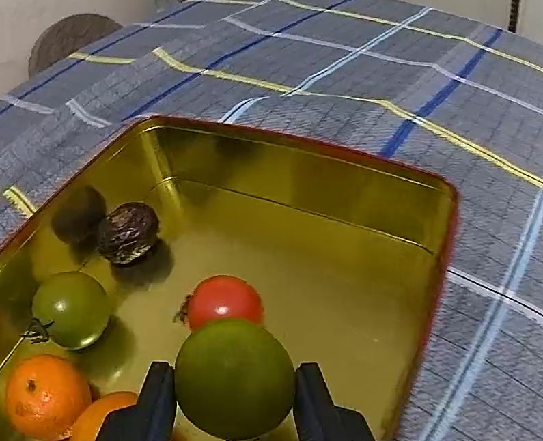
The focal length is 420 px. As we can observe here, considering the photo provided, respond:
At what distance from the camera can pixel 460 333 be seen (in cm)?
17.2

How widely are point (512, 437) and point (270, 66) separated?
1.132 feet

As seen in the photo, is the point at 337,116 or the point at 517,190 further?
the point at 337,116

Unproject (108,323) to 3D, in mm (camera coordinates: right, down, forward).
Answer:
(-80, 50, 190)

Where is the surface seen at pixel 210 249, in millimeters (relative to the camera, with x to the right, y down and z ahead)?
(-32, 15, 218)

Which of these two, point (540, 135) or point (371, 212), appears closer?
point (371, 212)

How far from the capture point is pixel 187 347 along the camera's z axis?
0.112 metres

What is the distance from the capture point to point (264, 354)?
109 millimetres

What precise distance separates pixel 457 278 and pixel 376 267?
0.042 meters

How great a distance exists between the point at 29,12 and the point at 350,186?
5.406ft

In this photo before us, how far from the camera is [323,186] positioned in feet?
0.693

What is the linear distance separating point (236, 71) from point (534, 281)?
0.300m

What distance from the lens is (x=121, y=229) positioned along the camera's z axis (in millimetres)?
204

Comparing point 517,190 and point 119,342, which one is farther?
point 517,190

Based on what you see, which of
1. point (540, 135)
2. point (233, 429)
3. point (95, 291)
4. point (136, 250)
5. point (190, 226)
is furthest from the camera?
point (540, 135)

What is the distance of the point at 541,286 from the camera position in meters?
0.184

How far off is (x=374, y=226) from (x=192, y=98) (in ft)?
0.676

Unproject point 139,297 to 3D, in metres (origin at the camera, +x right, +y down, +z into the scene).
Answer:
(-0.066, 0.038, 0.200)

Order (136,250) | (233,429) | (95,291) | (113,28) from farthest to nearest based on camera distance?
(113,28)
(136,250)
(95,291)
(233,429)

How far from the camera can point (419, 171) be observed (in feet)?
0.578

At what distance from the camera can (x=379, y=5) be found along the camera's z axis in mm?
506

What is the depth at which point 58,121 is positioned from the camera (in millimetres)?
330

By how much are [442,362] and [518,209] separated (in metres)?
0.118
